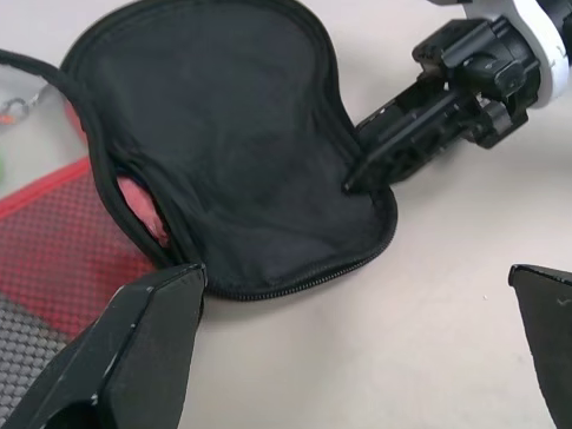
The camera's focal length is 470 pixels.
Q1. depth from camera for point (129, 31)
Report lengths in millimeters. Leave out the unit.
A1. 333

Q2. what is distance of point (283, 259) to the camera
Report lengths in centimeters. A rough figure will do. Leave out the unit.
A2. 23

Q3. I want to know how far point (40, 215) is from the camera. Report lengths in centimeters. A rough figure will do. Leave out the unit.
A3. 24

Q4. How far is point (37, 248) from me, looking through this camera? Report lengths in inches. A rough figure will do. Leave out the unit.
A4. 9

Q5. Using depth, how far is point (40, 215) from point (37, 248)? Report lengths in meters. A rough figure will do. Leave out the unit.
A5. 0.02

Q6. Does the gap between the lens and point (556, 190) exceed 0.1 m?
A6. Yes

